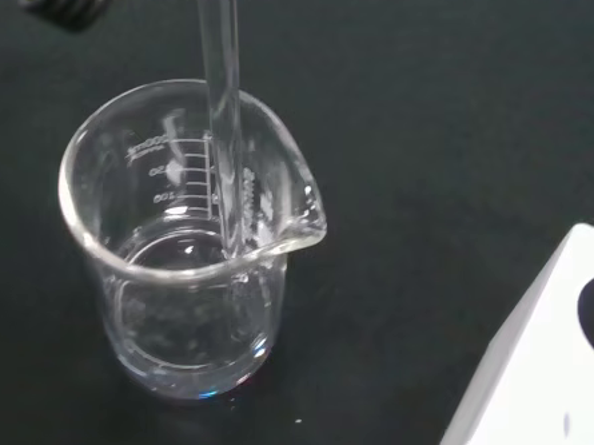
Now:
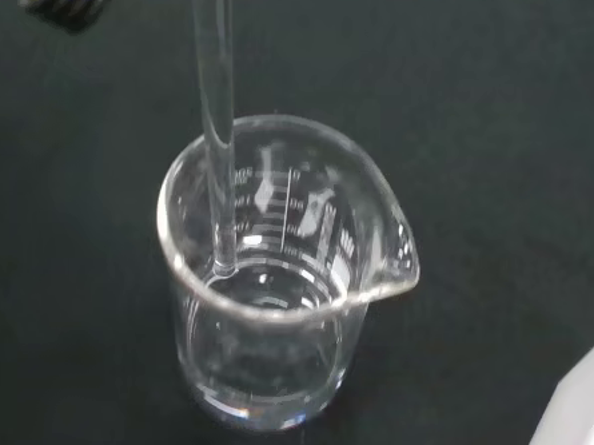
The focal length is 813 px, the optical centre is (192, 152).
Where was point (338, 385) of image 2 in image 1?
[264, 351]
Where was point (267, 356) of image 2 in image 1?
[178, 320]
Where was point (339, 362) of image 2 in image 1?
[266, 328]
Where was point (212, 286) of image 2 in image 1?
[134, 260]
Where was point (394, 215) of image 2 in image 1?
[301, 174]
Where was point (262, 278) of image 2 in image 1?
[188, 249]
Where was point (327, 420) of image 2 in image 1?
[256, 387]
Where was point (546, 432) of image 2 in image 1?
[471, 389]
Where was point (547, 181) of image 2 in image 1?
[478, 142]
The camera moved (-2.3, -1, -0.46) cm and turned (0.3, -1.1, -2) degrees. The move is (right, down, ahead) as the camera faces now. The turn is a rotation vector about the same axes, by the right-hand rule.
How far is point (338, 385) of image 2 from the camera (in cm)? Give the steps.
Same point in image 1: (264, 351)
Lens distortion: small
Corrected for the turn = (264, 351) rotated by (-0.3, 1.1, 2) degrees = (273, 359)
Disparity in x = 273 − 338 = -65 px
Pixels from centre = 273 − 192 = 81 px
Depth = (focal length × move right − pixels from centre × move ahead) ÷ disparity = (813 × (-2.3) − 81 × (-0.46)) ÷ (-65) = (-1869.9 − (-37.26)) ÷ (-65) = -1832.64 ÷ (-65) = 28.2 cm
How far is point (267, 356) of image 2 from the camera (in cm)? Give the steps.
Same point in image 1: (178, 320)
Lens distortion: small
Corrected for the turn = (178, 320) rotated by (-0.3, 1.1, 2) degrees = (188, 324)
Disparity in x = 188 − 267 = -79 px
Pixels from centre = 188 − 192 = -4 px
Depth = (focal length × move right − pixels from centre × move ahead) ÷ disparity = (813 × (-2.3) − (-4) × (-0.46)) ÷ (-79) = (-1869.9 − 1.84) ÷ (-79) = -1871.74 ÷ (-79) = 23.7 cm
